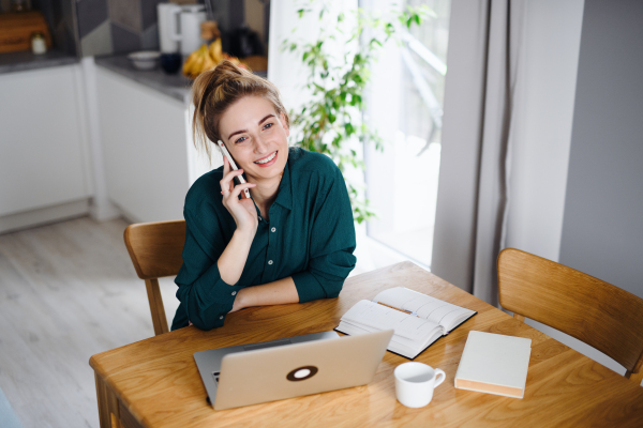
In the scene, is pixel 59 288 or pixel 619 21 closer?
pixel 619 21

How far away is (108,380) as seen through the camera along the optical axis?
3.93 feet

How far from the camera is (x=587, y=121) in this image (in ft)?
6.08

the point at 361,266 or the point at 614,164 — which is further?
the point at 361,266

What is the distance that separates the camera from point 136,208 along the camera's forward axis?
11.6ft

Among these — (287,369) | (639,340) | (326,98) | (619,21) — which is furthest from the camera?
(326,98)

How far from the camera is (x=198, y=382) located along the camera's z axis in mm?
1188

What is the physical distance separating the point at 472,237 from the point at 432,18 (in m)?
0.98

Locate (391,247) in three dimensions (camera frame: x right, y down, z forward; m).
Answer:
(0.36, 0.17, 3.15)

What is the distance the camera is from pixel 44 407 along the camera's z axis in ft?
7.12

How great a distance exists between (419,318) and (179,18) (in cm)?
249

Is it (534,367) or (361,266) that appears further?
(361,266)

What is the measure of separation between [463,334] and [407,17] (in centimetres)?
163

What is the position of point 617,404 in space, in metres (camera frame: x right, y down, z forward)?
(0.54, 0.35, 1.13)

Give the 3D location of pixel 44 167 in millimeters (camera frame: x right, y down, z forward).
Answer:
(-1583, -266, 3553)

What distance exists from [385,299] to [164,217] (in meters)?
2.07

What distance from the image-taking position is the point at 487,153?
2002mm

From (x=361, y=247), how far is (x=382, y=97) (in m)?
0.71

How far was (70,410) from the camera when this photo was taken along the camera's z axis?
2.15 m

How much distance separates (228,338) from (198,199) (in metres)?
0.36

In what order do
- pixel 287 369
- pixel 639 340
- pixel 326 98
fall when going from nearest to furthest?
1. pixel 287 369
2. pixel 639 340
3. pixel 326 98

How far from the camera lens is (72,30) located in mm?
3484

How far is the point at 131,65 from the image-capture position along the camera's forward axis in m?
3.35
